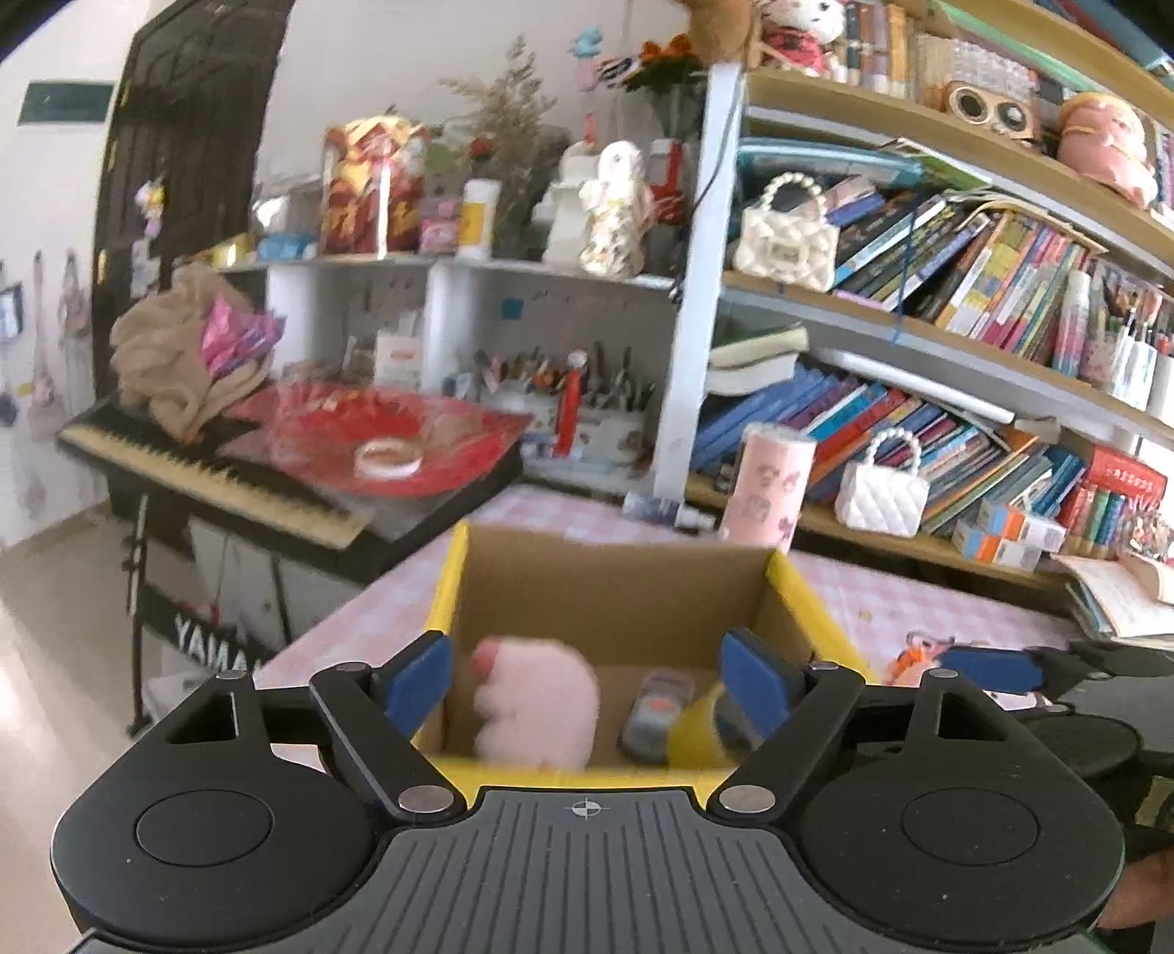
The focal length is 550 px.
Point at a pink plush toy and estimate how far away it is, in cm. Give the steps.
Location: (536, 700)
Edges: (473, 698), (599, 708)
Span in pixels = √((599 − 473)² + (708 − 698)²) = 126 px
Actual span ≈ 7.2 cm
Depth = focal length × actual span / span in pixels = 550 × 7.2 / 126 = 31.4 cm
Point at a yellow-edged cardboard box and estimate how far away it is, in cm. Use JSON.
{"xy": [637, 607], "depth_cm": 40.1}
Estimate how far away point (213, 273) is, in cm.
84.4
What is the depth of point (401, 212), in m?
0.752
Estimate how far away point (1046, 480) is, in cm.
61.5
